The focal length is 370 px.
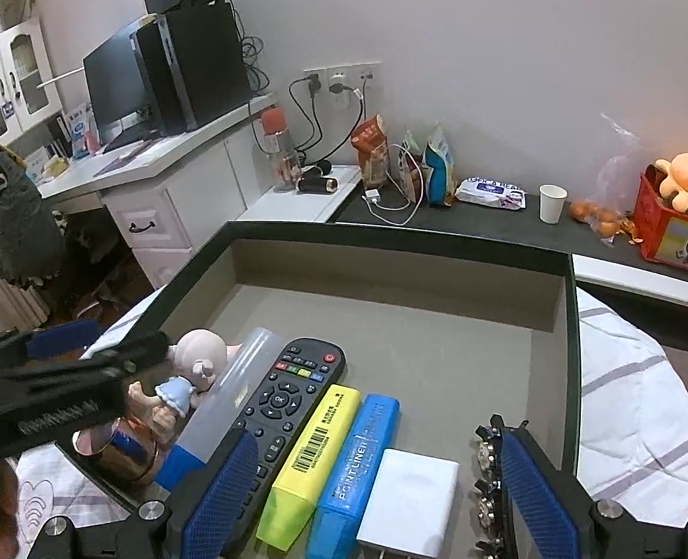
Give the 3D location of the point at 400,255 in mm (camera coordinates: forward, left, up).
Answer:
(271, -41, 18)

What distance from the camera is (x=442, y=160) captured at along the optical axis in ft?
2.95

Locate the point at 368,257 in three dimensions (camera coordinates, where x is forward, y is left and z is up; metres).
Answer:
(0.283, -0.018, 0.017)

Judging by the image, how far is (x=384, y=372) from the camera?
0.24m

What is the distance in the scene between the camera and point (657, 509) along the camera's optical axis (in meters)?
0.12

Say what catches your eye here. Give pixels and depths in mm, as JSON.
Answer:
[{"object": "box", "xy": [570, 359], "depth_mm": 165}, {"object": "highlighters", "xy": [312, 468], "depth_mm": 175}]

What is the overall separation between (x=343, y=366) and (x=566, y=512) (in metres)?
0.18

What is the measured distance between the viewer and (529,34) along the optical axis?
0.71 meters

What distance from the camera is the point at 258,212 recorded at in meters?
1.08

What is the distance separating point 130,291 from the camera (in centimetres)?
155.5

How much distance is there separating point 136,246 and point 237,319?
908 millimetres

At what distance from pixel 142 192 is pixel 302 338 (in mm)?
816

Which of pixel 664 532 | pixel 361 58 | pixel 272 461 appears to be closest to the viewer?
pixel 664 532

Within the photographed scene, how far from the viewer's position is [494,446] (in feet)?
0.55

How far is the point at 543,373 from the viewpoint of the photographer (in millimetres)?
207

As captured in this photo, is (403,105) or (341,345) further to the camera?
(403,105)

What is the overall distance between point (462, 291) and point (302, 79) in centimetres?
105.9

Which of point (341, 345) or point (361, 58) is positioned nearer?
point (341, 345)
